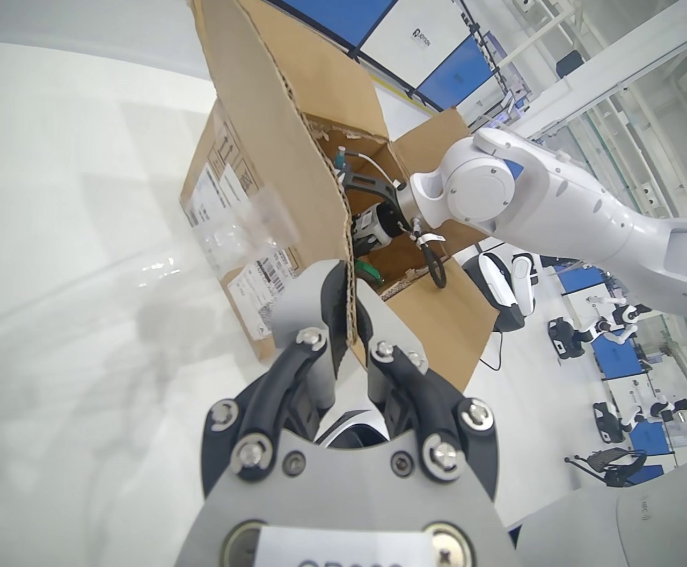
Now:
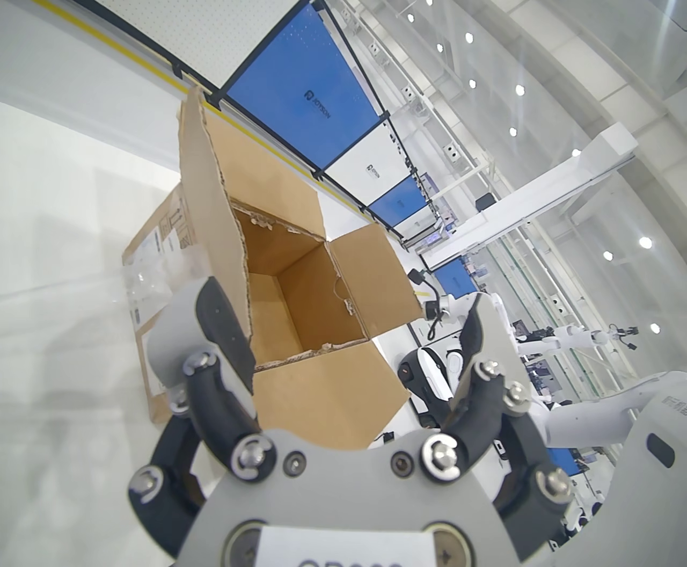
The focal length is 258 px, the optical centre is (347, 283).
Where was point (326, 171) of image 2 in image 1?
[362, 47]
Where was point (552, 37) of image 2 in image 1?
out of view
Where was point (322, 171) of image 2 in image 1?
[357, 49]
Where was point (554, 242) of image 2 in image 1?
[655, 114]
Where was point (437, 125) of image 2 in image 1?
out of view
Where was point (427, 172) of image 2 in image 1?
[490, 30]
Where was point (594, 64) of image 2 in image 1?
out of view
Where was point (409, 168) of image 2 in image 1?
[468, 27]
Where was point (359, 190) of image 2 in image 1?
[404, 67]
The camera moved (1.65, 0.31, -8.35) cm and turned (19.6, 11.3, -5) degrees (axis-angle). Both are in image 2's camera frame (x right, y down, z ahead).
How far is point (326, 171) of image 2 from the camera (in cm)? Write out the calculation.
Match in image 1: (362, 47)
Lens distortion: too large to triangulate
Depth ≈ 318.5 cm
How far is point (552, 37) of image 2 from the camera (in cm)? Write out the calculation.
Match in image 1: out of view, so can't triangulate
Depth ≈ 391.4 cm
